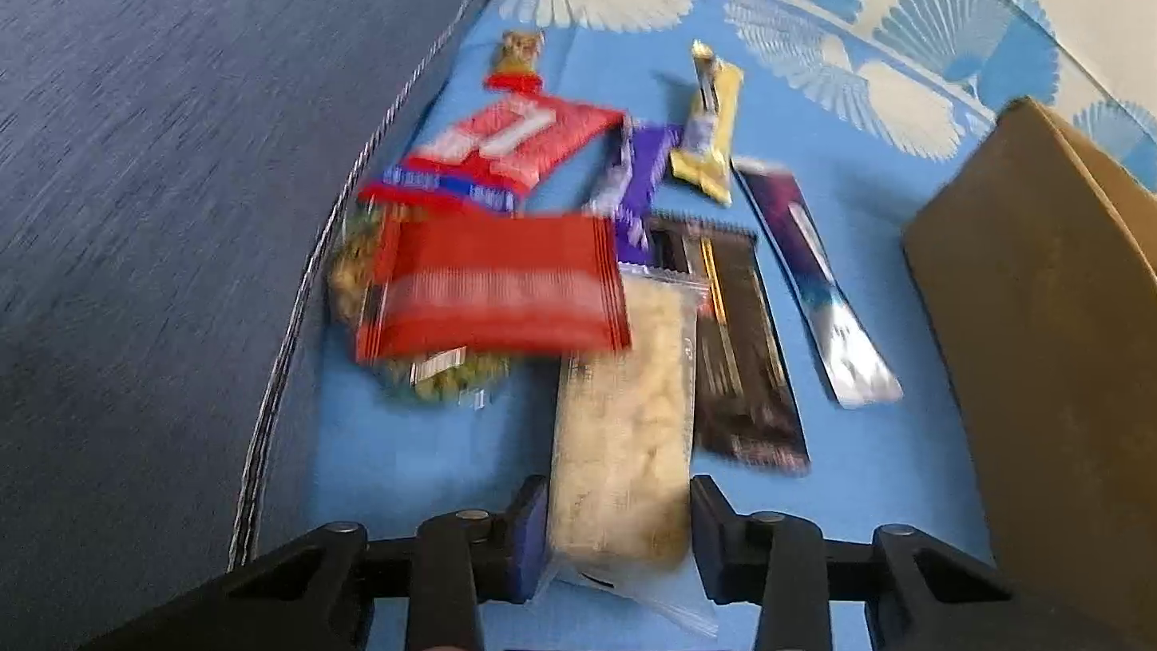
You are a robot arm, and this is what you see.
<question>Measure the red packet at pixel [472, 279] for me, longest side.</question>
<answer>7.8 centimeters.</answer>
<question>If you measured straight from the cardboard box at pixel [1115, 387] to the red packet at pixel [472, 279] with a ruler, what would you get?</question>
<answer>25.3 centimeters.</answer>
